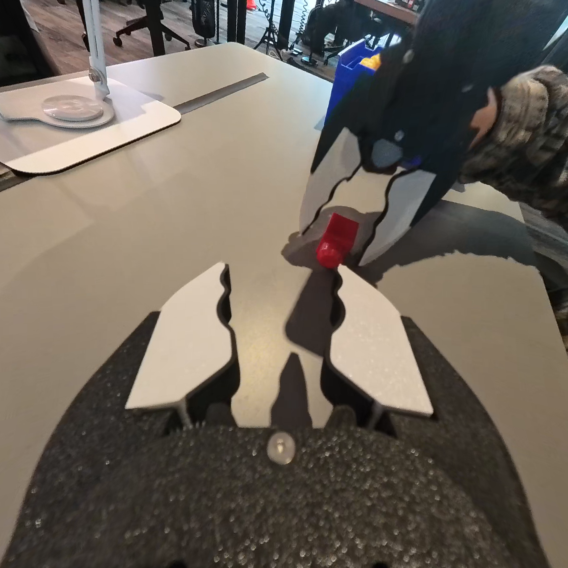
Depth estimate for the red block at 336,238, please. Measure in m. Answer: 0.239 m.
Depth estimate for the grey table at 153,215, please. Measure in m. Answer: 0.246 m.
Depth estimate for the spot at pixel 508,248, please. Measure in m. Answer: 0.356 m.
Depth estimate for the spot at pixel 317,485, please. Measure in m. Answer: 0.044 m.
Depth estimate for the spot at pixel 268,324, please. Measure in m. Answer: 0.206 m.
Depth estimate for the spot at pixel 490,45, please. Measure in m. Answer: 0.117 m.
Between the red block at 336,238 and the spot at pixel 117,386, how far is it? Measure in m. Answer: 0.213 m.
